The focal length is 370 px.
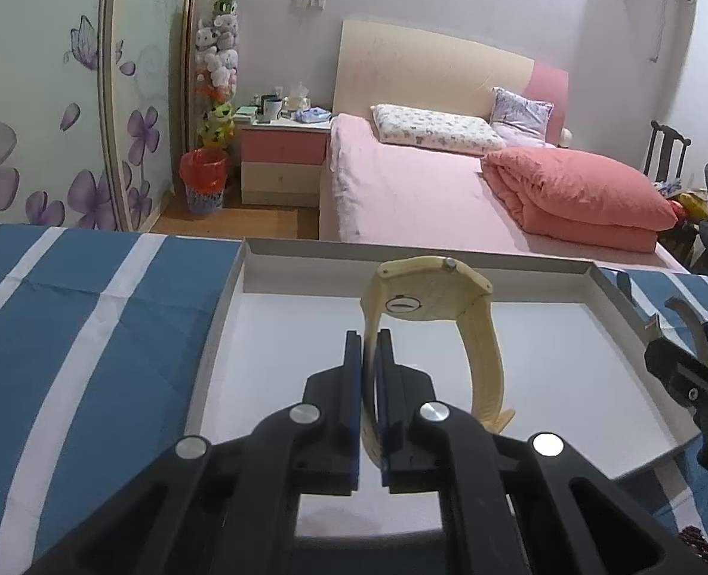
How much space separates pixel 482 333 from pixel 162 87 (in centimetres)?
195.9

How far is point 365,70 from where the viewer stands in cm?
174.4

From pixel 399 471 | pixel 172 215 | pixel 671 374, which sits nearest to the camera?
pixel 399 471

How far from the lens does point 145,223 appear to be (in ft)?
5.161

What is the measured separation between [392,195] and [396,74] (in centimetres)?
104.9

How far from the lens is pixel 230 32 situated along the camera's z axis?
1.450m

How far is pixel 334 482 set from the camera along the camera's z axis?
6.9cm

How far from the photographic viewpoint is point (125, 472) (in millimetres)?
146

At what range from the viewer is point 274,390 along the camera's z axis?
0.207 m

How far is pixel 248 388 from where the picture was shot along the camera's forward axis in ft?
0.674

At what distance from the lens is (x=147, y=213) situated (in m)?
1.567

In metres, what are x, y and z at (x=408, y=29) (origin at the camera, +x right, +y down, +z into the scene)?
(0.290, -1.398, 1.624)

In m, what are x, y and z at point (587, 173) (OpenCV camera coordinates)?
(0.803, -0.376, 1.029)

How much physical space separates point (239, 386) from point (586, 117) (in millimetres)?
2761

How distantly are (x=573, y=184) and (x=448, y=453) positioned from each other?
120.5 centimetres

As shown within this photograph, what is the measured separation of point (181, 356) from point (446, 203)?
3.636 ft

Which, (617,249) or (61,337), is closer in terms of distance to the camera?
(61,337)

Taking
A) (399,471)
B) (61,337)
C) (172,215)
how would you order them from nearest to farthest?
(399,471) → (61,337) → (172,215)

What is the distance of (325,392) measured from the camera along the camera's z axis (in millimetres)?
91

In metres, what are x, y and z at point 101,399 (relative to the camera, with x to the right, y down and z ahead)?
(-0.152, 0.072, 0.176)

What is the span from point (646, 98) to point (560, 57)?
962 mm

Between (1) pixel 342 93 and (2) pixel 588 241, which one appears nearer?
(2) pixel 588 241

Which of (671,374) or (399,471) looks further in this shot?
(671,374)
